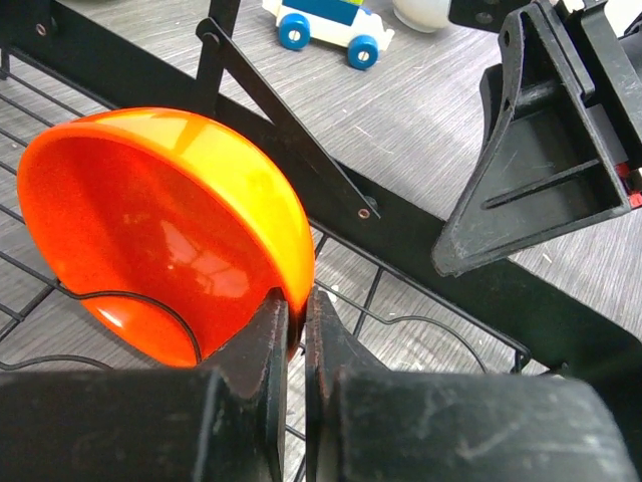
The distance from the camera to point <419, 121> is 383 millimetres.
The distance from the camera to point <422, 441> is 31 millimetres.
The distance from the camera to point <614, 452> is 31 millimetres.
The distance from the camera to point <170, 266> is 181 millimetres.
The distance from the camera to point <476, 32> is 535 millimetres.
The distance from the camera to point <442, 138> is 379 millimetres.
